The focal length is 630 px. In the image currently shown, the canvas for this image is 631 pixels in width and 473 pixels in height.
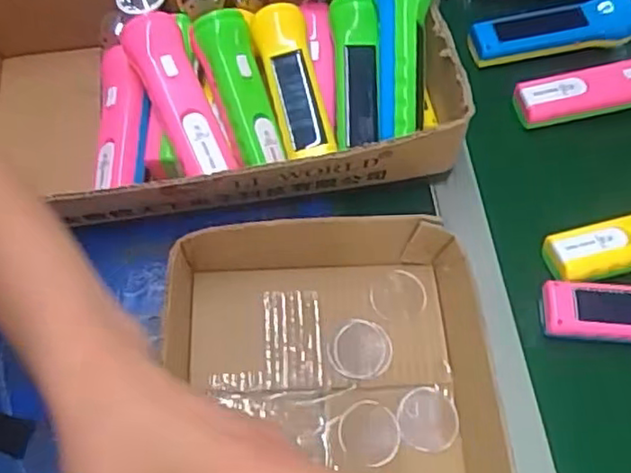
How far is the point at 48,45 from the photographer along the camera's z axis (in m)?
0.60

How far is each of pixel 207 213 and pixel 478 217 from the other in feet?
0.79

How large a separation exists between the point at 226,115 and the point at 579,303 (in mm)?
322

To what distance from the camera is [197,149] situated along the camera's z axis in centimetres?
50.2

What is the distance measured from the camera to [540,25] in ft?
2.04

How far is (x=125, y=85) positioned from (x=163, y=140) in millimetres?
68

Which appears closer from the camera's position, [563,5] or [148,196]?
[148,196]

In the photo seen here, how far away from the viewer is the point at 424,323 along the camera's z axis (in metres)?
0.51

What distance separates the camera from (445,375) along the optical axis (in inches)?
19.32

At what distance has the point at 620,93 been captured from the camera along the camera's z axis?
1.962 feet

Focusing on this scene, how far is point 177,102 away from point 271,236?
138 millimetres

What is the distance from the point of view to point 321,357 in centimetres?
49.1

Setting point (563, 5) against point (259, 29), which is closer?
point (259, 29)

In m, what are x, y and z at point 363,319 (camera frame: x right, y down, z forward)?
(0.037, 0.065, 0.505)

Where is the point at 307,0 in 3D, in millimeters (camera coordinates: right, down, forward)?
(-8, -219, 573)

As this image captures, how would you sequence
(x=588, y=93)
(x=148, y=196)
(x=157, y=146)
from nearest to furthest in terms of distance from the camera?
(x=148, y=196), (x=157, y=146), (x=588, y=93)

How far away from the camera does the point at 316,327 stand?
50.0cm

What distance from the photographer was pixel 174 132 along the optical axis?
0.51m

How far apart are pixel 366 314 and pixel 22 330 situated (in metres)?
0.28

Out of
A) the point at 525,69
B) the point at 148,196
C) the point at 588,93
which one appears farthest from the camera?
the point at 525,69

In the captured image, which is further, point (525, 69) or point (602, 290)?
point (525, 69)

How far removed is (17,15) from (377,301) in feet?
1.38

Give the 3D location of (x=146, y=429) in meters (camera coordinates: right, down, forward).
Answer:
(-0.064, 0.072, 0.239)
